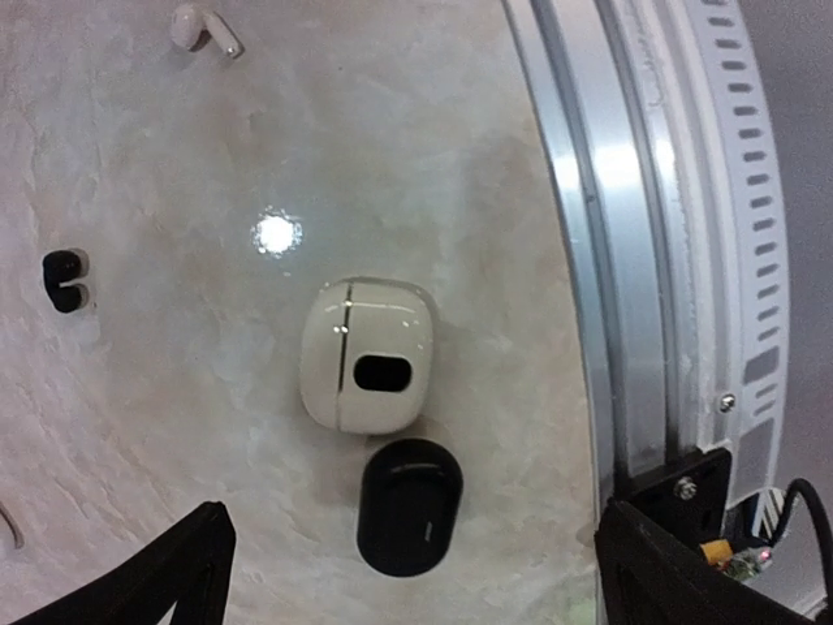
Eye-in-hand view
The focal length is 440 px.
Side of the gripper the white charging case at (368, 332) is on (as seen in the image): left
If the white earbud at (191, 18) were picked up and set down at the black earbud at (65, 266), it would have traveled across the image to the left.
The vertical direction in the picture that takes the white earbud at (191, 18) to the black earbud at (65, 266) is down.
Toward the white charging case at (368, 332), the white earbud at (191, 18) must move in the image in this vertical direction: down.
